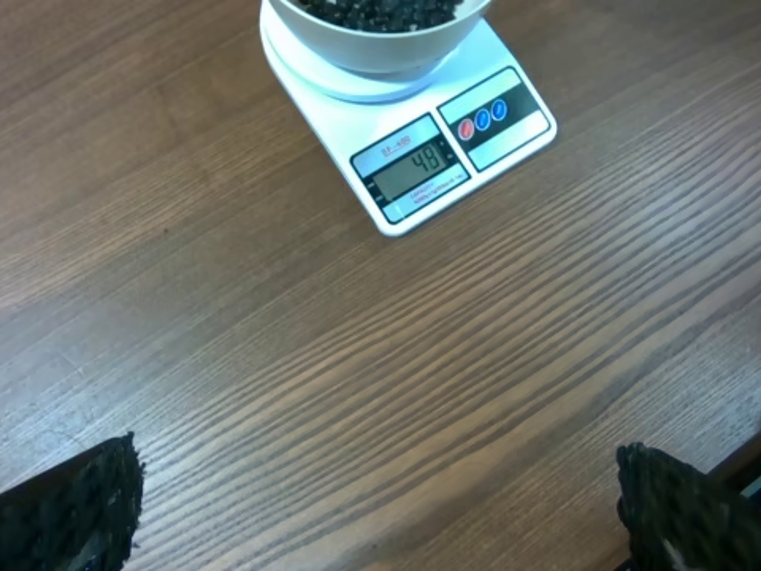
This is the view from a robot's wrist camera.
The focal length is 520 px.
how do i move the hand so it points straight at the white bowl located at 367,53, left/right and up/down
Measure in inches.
left by 0.5 inches, up by 2.5 inches
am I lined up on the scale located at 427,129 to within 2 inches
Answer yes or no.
yes
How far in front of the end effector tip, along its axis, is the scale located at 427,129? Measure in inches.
11.7 inches
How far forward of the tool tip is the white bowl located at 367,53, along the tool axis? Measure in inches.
10.0 inches
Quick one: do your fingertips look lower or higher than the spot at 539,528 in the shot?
higher
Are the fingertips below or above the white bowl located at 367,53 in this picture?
below
